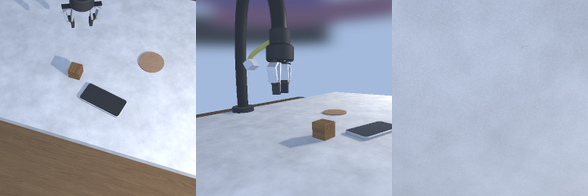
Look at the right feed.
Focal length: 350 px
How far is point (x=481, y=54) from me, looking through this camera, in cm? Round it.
18 centimetres
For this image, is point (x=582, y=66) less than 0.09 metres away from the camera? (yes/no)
no
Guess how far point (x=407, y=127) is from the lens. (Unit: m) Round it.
0.20 metres
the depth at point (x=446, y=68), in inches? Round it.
7 inches
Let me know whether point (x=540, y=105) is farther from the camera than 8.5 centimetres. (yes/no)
yes
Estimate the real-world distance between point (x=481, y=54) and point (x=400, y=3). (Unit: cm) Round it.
5 centimetres
